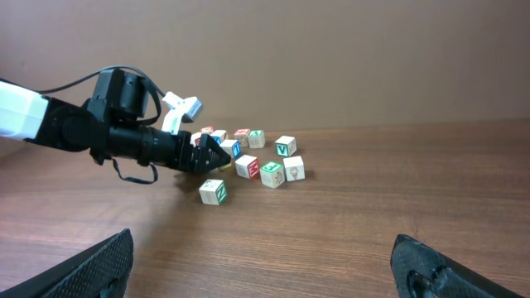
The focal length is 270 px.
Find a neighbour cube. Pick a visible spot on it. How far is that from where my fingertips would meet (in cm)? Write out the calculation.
Where the fingertips would meet: at (261, 246), depth ≈ 9.5 cm
Neighbour cube: at (247, 164), depth ≈ 46.8 cm
Forward = object depth - fingertip depth = 46.8 - 9.5 = 37.3 cm
Right of the fingertips ≈ -2.6 cm
Down from the fingertips ≈ -0.7 cm
Distance = √(forward² + right² + down²) = √(37.3² + (-2.6)² + (-0.7)²) = 37.4 cm
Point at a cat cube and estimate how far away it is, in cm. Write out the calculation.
Location: (295, 173)
Opposite edges: (292, 157), (296, 179)
Apparent span = √((296 - 292)² + (179 - 157)²) = 22 px
Physical span ≈ 3.7 cm
Depth = focal length · physical span / apparent span = 270 · 3.7 / 22 = 45.4 cm
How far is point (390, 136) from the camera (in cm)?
52.9
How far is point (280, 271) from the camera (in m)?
0.30
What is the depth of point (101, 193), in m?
0.52
